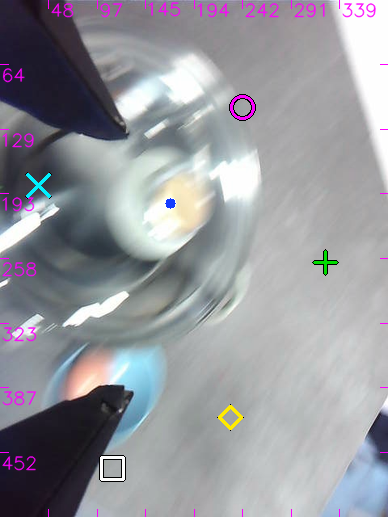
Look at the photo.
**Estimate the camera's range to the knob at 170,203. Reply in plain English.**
The distance from the camera to the knob at 170,203 is 0.233 metres.

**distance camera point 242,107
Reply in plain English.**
In camera coordinates, point 242,107 has a depth of 0.500 metres.

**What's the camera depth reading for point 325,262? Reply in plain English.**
From the lens, point 325,262 is about 0.652 metres away.

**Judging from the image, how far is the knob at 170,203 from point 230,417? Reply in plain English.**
The estimated distance from point 230,417 to the knob at 170,203 is 0.427 metres.

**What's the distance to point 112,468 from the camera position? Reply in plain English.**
The depth of point 112,468 is 0.451 metres.

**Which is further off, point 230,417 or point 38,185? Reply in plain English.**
Ranking point 230,417 and point 38,185 by depth, the farther comes out as point 230,417.

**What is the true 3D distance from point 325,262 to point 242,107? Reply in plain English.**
distance from point 325,262 to point 242,107 is roughly 0.308 metres

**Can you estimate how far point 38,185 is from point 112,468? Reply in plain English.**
Point 112,468 and point 38,185 sit about 0.468 metres from each other.

